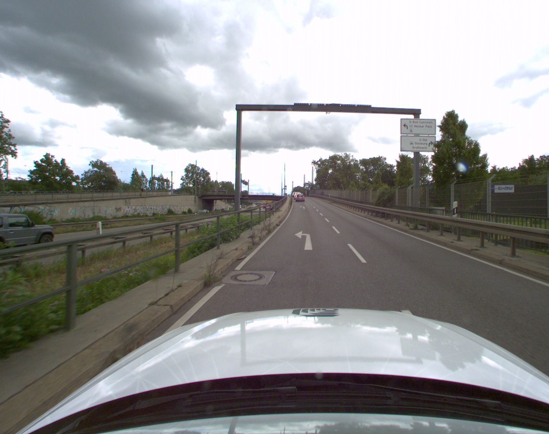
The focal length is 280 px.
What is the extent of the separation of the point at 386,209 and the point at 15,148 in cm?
5836

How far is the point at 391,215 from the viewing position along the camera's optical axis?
17146 millimetres

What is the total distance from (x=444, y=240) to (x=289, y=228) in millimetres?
7866

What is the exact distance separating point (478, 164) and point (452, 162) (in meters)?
1.28

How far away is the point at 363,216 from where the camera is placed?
22.8m

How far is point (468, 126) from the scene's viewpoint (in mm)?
11973

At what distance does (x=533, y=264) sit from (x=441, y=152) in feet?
25.5

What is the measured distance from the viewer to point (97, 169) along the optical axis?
69.6 metres

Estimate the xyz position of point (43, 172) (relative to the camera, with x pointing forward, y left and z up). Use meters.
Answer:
(55.90, 40.25, 8.02)

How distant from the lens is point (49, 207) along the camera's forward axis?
139 ft

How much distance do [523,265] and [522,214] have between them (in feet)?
8.68

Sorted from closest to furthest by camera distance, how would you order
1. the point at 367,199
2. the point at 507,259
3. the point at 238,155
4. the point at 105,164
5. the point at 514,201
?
the point at 507,259, the point at 514,201, the point at 238,155, the point at 367,199, the point at 105,164

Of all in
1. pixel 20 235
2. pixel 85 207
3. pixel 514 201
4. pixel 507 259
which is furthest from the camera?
pixel 85 207

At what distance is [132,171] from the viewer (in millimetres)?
83918

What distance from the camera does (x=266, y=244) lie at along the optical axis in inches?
393

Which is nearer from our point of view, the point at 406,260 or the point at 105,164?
the point at 406,260

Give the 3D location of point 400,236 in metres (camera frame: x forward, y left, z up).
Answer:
(11.46, -5.37, -0.82)

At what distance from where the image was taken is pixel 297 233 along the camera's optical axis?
12763 mm

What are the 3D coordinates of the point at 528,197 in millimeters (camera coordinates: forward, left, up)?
(7082, -7162, 527)

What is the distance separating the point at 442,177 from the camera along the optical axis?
1177 cm

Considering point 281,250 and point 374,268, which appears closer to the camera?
point 374,268

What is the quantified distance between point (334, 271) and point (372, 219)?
14.7 m

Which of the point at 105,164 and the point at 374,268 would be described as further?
the point at 105,164
